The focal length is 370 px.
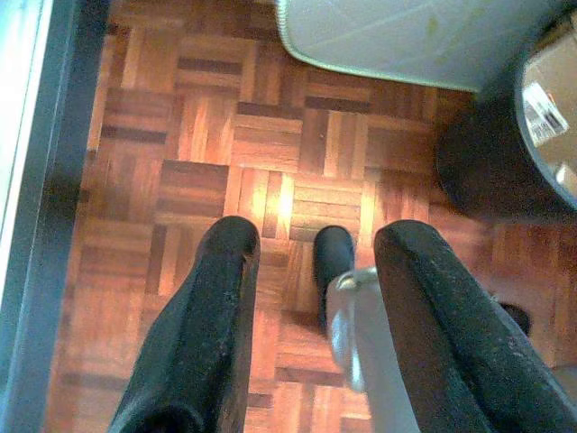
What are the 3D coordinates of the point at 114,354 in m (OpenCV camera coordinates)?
(-0.312, 0.239, 0.635)

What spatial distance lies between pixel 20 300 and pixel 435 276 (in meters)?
0.679

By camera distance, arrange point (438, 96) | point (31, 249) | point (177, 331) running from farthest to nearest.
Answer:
point (438, 96)
point (31, 249)
point (177, 331)

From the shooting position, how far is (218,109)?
2.245 ft

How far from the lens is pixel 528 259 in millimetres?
667

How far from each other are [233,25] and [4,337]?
2.143ft

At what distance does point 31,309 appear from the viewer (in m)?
0.586

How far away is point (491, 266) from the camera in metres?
0.669

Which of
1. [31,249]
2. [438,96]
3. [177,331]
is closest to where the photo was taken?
[177,331]

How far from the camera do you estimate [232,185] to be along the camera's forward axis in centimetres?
67.0

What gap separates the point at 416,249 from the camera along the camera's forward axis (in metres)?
0.084

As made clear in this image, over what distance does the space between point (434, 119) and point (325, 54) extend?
9.24 inches

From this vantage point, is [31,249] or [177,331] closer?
[177,331]

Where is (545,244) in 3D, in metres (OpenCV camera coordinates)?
(0.474, 0.051, 0.674)

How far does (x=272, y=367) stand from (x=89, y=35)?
678mm

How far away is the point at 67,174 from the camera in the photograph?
63.0 cm

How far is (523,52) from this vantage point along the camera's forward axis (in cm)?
40.8

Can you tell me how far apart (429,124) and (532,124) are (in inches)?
6.78

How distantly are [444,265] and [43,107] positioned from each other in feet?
2.264

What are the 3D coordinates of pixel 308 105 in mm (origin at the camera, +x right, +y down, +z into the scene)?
(32, -211, 686)

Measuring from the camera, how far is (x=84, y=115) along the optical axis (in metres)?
0.653

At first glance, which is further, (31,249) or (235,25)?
(235,25)
